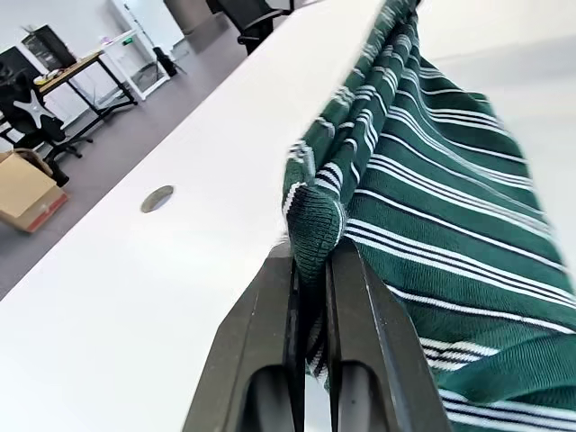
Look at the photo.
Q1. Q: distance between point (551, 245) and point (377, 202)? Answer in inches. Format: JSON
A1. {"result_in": 4.1}

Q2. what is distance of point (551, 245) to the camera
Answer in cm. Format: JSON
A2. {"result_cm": 14.7}

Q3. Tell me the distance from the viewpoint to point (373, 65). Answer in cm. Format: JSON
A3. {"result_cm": 13.7}

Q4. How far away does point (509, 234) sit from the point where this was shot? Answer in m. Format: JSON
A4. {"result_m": 0.147}

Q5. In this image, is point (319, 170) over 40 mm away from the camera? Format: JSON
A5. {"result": true}

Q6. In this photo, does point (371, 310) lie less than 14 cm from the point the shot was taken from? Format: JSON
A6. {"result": true}

